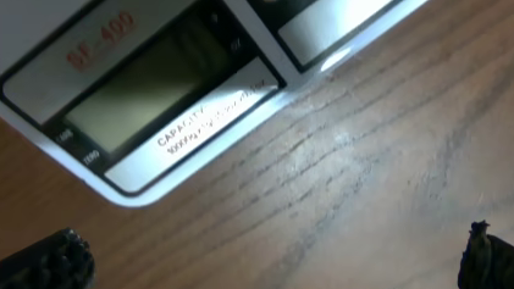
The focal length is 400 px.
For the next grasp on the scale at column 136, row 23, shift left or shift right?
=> left
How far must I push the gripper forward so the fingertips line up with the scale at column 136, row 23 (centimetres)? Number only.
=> 4.2
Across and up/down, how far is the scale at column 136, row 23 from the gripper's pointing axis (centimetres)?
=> left by 4.0, then up by 4.7
